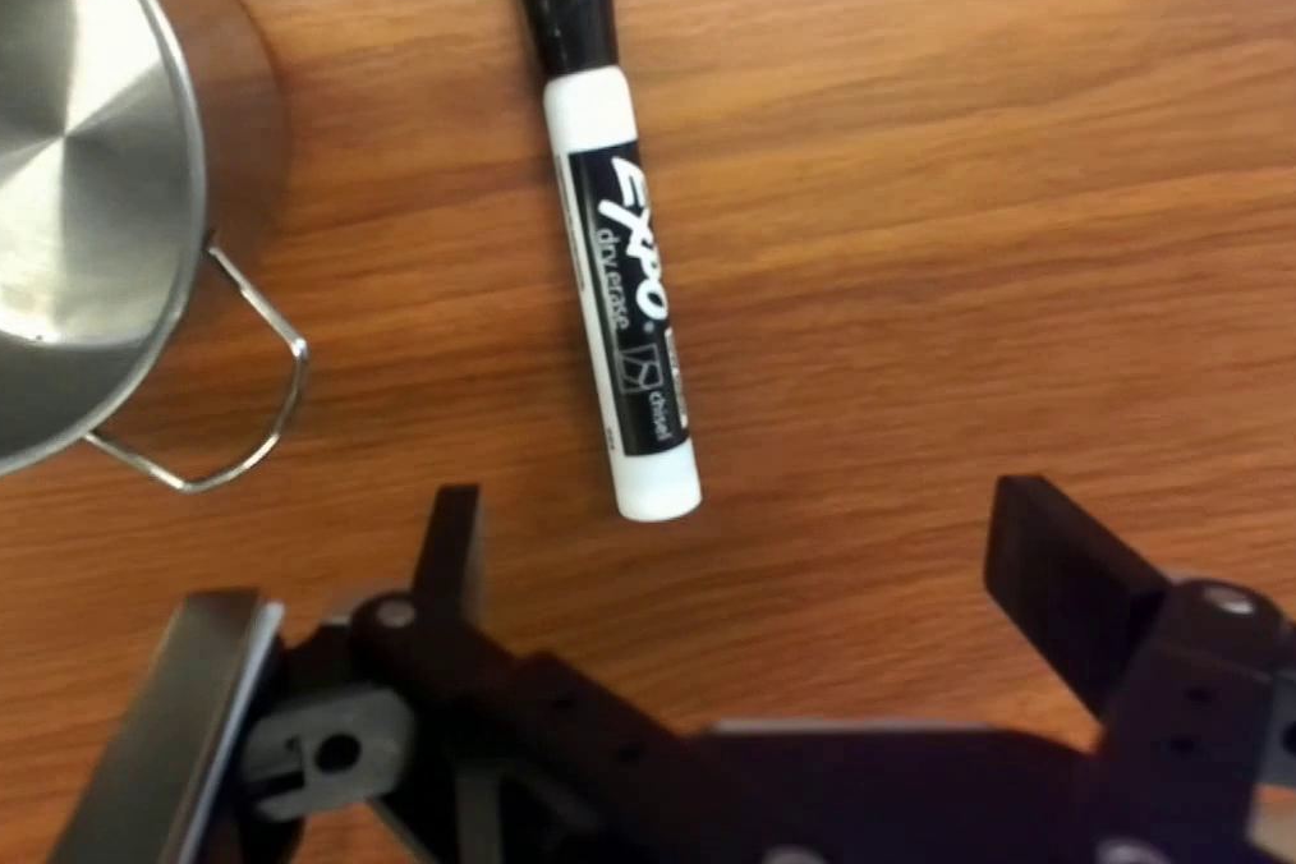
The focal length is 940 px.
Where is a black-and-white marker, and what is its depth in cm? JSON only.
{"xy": [624, 289], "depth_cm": 19.5}
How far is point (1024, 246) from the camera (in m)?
0.21
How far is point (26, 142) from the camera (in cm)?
19.2
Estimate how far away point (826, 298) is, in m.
0.21
